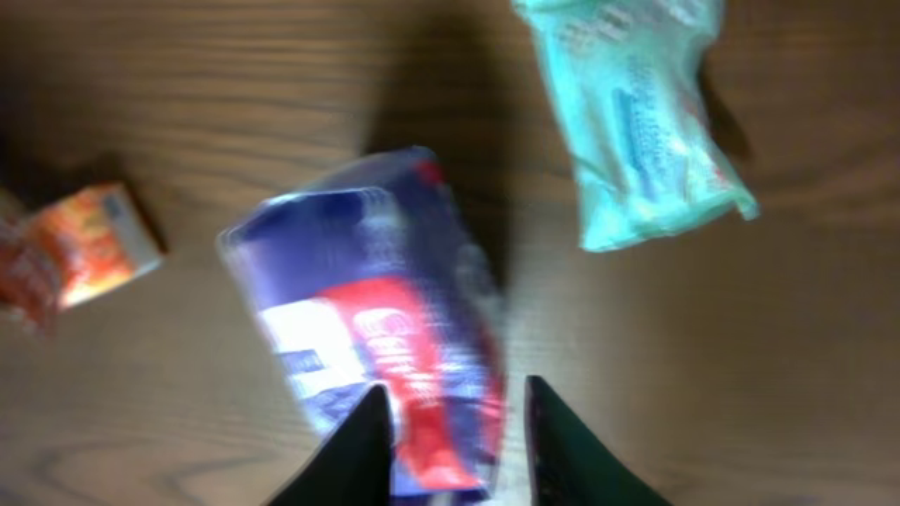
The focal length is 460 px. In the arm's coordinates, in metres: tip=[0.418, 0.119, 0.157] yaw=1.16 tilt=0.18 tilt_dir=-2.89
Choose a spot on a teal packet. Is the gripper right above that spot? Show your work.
Teal packet: pixel (620, 47)
Going straight down, the gripper lands at: (480, 229)
Offset right in the picture ~ 0.056 m
Offset up in the picture ~ 0.087 m
Picture right, in the arm's axes = (cos(yaw), sin(yaw)) = (cos(1.16), sin(1.16)) = (0.399, 0.917)
Picture up, in the arm's axes = (-sin(yaw), cos(yaw)) = (-0.917, 0.399)
Move = offset right * picture right + offset up * picture up = 0.056 * (0.399, 0.917) + 0.087 * (-0.917, 0.399) = (-0.057, 0.086) m
Goal = tip + move = (0.418, 0.119) + (-0.057, 0.086) = (0.361, 0.205) m
Distance to move = sqrt((-0.057)**2 + 0.086**2) = 0.103 m
Lined up (within 0.02 m)? 0.103 >= 0.02, so no
